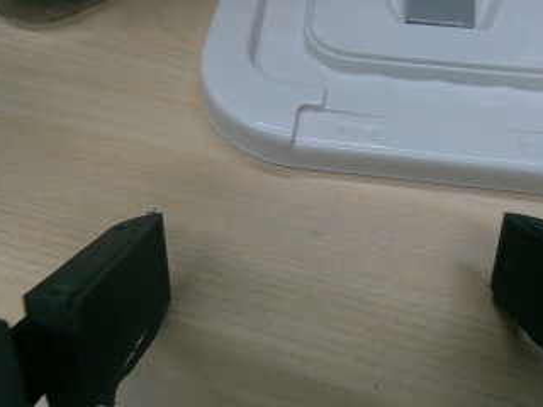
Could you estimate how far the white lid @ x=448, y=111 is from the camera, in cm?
The white lid @ x=448, y=111 sits about 11.6 cm away.
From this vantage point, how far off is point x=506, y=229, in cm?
It's about 8.0 cm away.
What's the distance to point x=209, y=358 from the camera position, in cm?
About 9.3 cm.
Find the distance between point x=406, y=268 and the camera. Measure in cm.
I'd estimate 10.1 cm.
